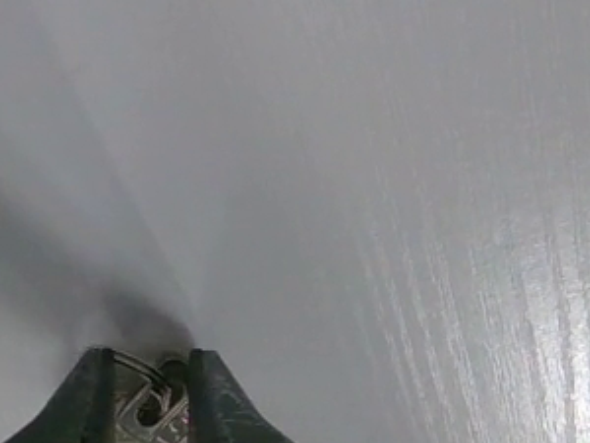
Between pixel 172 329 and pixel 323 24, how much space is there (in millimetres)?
62

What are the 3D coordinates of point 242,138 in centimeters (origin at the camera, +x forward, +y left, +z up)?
(12.6, 0.8, 1.2)

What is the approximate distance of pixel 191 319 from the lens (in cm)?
14.7

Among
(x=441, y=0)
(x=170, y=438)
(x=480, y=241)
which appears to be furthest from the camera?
(x=170, y=438)

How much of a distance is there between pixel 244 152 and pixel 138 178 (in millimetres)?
17

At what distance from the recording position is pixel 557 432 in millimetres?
160

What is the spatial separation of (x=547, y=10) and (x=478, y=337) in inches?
2.24

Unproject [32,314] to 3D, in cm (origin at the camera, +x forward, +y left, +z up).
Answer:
(14.7, 4.8, -1.7)

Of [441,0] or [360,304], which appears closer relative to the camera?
[441,0]

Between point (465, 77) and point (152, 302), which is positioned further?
point (152, 302)

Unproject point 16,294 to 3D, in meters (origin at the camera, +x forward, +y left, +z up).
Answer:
(0.145, 0.049, -0.013)

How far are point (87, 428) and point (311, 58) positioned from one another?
0.190 feet

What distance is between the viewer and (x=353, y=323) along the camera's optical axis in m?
0.15

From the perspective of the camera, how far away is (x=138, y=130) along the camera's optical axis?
0.12 meters

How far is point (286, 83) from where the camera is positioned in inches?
4.74

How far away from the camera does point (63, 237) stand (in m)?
0.14

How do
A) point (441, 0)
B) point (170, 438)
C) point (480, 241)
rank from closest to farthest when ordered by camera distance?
point (441, 0)
point (480, 241)
point (170, 438)

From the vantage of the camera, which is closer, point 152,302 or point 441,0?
point 441,0

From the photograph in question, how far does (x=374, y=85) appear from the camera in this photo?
0.12 meters

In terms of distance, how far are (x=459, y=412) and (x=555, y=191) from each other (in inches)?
1.91

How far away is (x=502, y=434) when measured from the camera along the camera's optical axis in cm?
16.2

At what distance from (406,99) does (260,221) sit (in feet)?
0.10

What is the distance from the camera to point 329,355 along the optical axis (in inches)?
5.94
